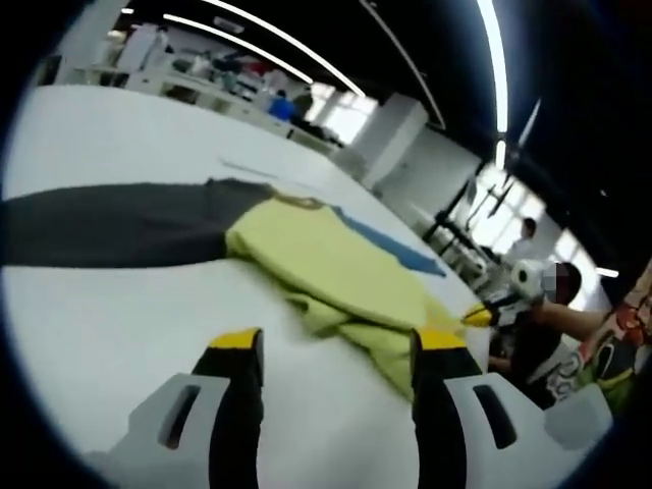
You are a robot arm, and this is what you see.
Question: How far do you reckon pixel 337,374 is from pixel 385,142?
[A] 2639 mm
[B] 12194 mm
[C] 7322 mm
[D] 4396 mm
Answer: D

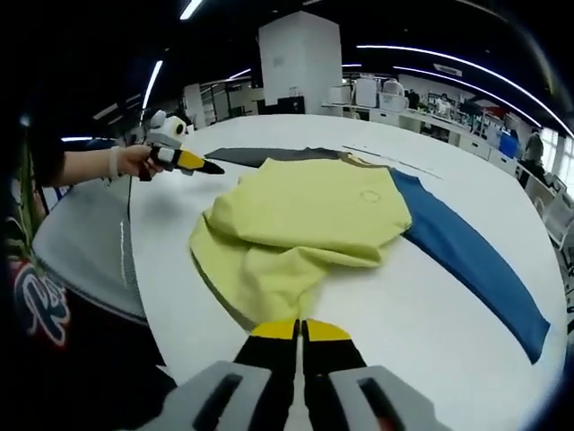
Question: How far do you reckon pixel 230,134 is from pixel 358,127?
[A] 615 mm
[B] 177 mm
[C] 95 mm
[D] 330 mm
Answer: A

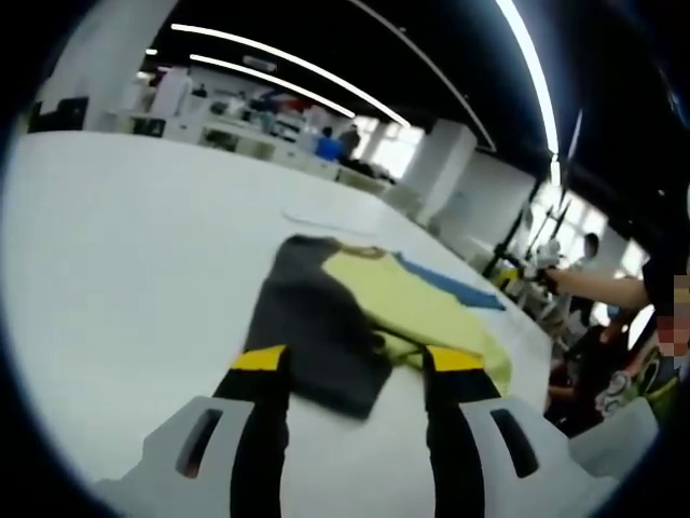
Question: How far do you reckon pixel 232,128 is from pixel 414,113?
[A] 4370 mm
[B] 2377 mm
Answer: A

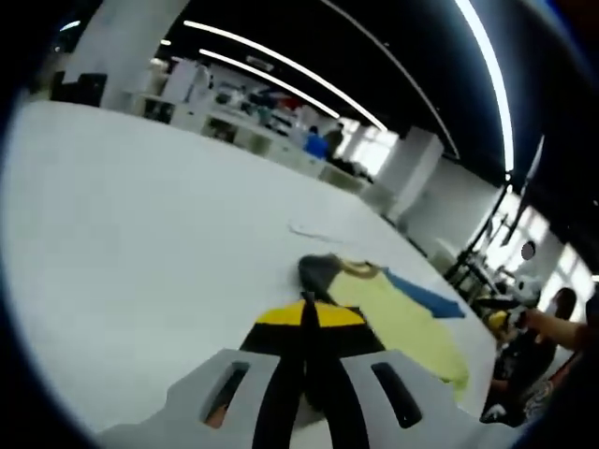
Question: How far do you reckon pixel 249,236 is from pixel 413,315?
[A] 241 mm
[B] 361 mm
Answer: B

